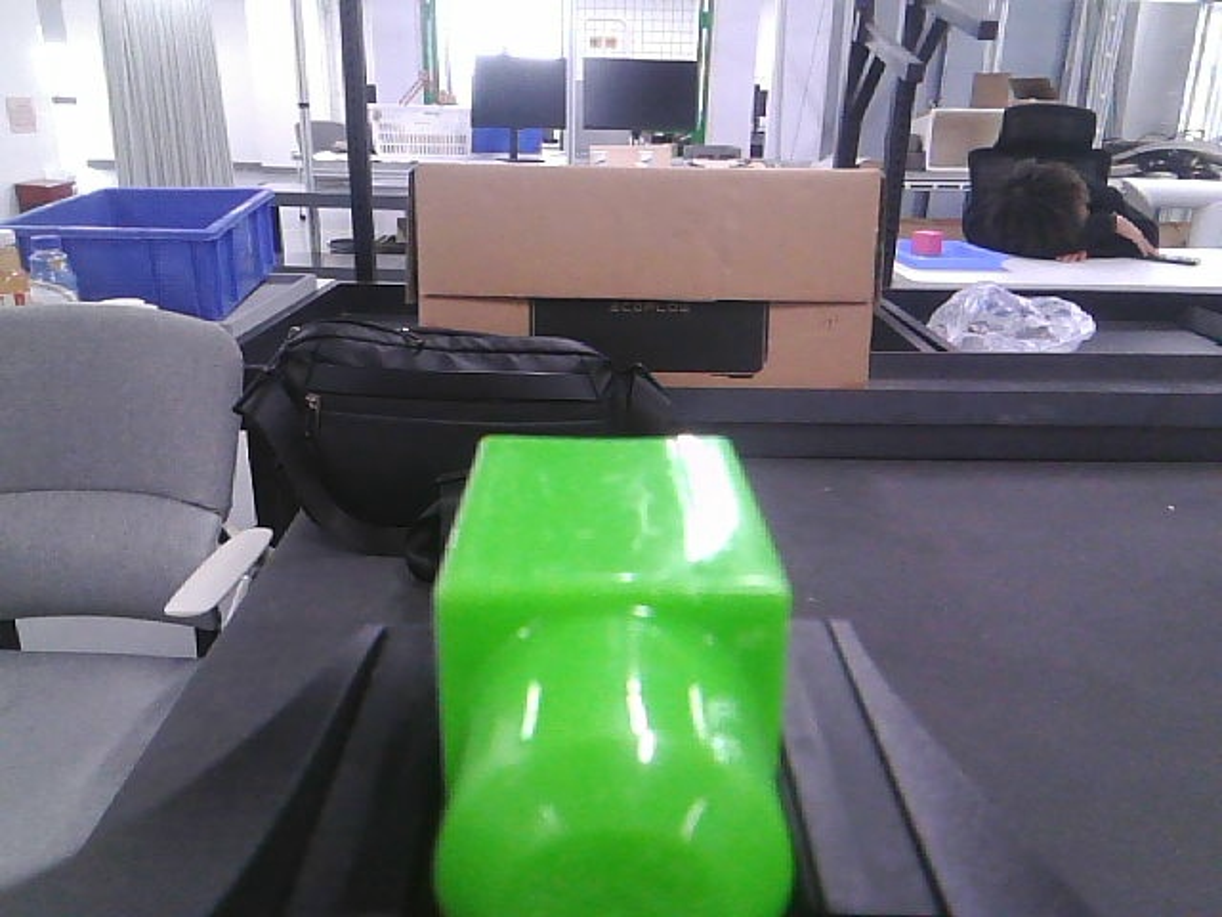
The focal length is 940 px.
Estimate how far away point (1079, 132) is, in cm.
273.9
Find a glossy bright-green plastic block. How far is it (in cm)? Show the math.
Location: (613, 587)
Edges: (440, 676), (781, 676)
Apparent size = 781 - 440 = 341 px
True size: about 3.0 cm
Depth = focal length * true size / apparent size = 940 * 3.0 / 341 = 8.3 cm
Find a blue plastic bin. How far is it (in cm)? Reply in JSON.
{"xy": [188, 249], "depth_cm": 140.2}
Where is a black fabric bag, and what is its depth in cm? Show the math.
Location: (371, 411)
Edges: (294, 495), (556, 338)
Apparent size = sqrt((556 - 294)^2 + (495 - 338)^2) = 305 px
True size: about 25.9 cm
Depth = focal length * true size / apparent size = 940 * 25.9 / 305 = 79.8 cm
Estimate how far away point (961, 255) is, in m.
2.235
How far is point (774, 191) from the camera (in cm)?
91.1
